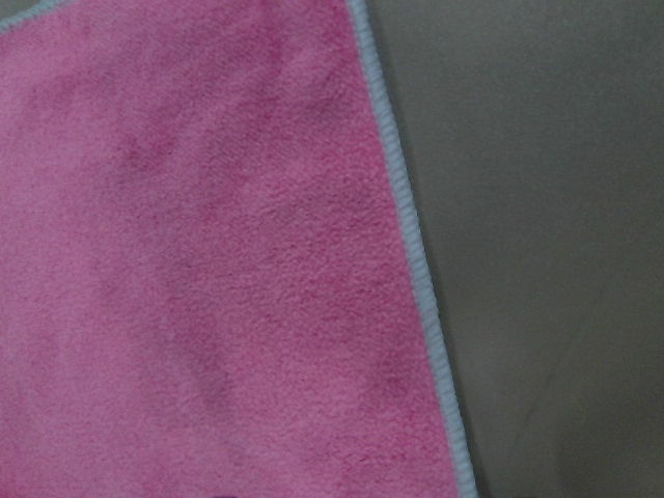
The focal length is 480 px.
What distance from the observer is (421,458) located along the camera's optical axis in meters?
0.16

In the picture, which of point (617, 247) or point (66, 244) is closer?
point (617, 247)

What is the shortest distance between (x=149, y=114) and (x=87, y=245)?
61mm

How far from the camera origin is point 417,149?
155 mm

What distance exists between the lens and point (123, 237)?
192 mm

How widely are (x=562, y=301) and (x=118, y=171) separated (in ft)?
0.55

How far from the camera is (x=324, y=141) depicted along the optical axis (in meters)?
0.16

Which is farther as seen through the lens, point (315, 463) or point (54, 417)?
point (54, 417)

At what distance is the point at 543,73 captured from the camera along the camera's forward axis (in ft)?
0.46

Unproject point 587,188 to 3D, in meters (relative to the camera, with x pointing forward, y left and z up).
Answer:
(0.140, -0.075, 0.017)

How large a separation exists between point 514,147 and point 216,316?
120 mm

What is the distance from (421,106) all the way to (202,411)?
0.14 metres

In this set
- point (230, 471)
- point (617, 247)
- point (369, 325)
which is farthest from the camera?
point (230, 471)

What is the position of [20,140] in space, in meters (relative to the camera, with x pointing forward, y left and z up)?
(0.204, 0.134, 0.046)

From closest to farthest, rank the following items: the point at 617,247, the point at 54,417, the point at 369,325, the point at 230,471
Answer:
1. the point at 617,247
2. the point at 369,325
3. the point at 230,471
4. the point at 54,417

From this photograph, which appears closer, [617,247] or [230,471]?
[617,247]

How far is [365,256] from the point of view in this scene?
161mm

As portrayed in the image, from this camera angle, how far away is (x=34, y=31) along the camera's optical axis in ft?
0.65

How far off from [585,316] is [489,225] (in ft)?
0.13

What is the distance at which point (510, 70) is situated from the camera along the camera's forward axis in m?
0.14

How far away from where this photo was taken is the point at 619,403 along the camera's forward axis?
0.14 meters

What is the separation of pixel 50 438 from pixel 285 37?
20.0 cm

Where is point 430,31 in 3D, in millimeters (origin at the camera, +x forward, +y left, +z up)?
(150, -31, 68)
